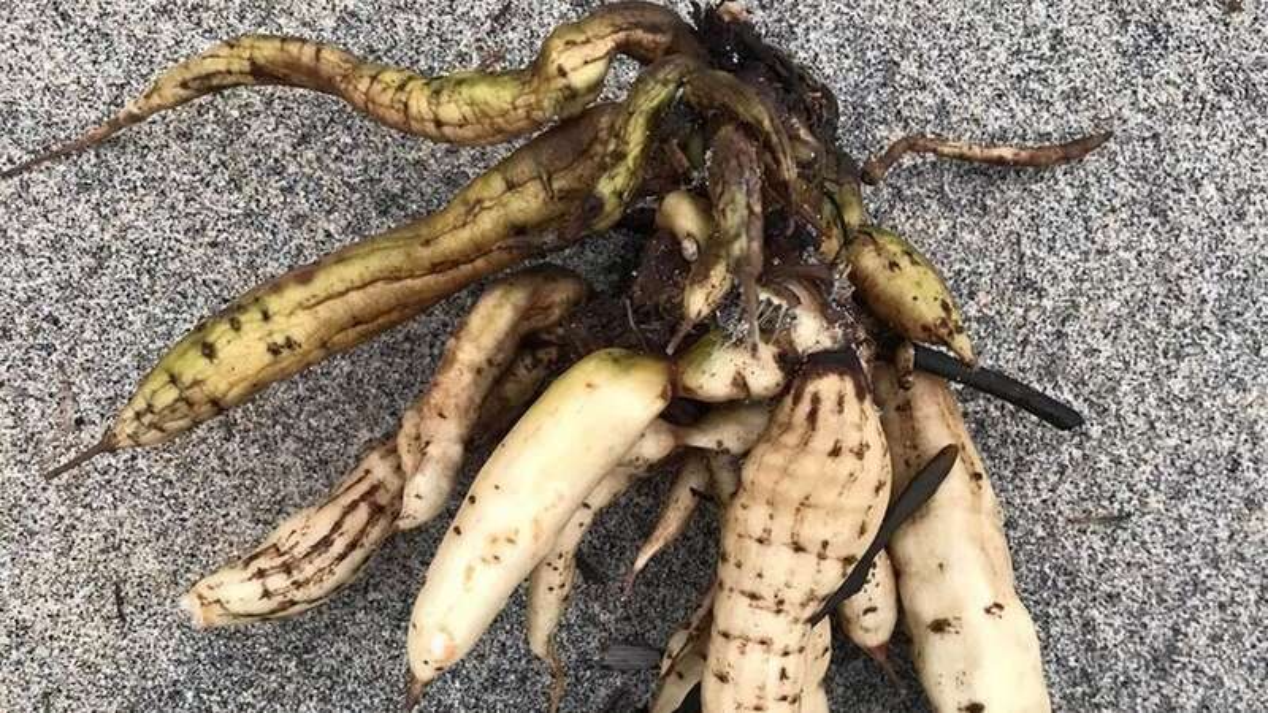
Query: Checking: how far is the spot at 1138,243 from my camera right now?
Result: 56.6 cm
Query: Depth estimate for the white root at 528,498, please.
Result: 47.7 cm
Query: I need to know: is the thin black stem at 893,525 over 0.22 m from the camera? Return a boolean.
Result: True
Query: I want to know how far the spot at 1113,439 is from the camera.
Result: 56.5 cm
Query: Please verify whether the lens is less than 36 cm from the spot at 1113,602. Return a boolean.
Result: False
